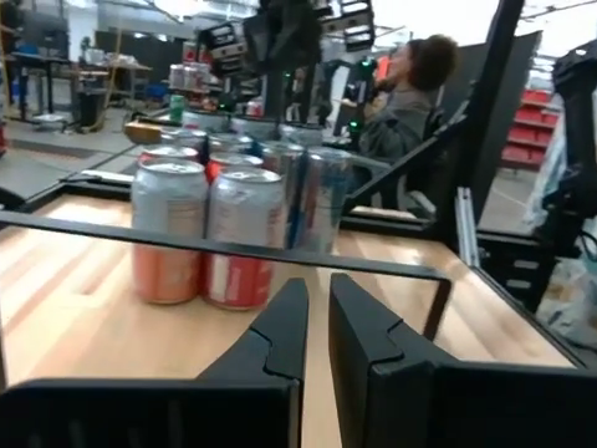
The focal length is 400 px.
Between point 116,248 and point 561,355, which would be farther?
point 116,248

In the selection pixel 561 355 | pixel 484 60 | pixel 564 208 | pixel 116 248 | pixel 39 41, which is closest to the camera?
pixel 561 355

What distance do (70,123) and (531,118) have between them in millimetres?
6047

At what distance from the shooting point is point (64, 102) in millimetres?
5075

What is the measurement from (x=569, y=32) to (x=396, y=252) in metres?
4.730

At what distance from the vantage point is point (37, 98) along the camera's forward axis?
483.8 cm

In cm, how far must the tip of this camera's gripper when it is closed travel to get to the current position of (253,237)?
24.4

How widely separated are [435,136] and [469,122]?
0.060 metres

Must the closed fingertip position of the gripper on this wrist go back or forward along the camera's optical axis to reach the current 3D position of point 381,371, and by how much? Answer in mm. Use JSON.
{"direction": "back", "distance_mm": 48}

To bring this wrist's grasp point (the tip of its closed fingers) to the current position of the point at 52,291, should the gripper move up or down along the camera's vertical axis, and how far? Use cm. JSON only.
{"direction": "down", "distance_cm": 5.5}

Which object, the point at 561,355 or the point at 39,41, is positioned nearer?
the point at 561,355

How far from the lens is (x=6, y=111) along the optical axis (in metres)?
4.738

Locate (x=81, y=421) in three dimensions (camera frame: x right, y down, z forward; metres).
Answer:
(-0.019, 0.018, 0.034)

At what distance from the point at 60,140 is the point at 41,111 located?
702 millimetres

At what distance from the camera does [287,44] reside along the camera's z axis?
15.17 inches

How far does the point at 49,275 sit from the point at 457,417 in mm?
519

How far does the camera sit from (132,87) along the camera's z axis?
16.105 ft

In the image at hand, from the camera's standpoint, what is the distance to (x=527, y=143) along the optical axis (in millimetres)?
5517

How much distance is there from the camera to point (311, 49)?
41.0 centimetres

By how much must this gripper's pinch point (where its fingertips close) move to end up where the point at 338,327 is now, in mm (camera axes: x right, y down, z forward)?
(6, 2, -25)

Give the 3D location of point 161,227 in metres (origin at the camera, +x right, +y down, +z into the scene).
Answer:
(-0.116, 0.003, 0.331)

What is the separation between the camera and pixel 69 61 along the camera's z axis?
470.5 cm

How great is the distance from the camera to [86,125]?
508.4 centimetres

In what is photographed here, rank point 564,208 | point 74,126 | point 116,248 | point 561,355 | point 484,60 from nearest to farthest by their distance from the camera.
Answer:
1. point 561,355
2. point 116,248
3. point 484,60
4. point 564,208
5. point 74,126

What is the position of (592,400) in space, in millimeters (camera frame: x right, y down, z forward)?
(26, 16, 37)

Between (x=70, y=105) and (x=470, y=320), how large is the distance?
5843 millimetres

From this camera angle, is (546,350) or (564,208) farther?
(564,208)
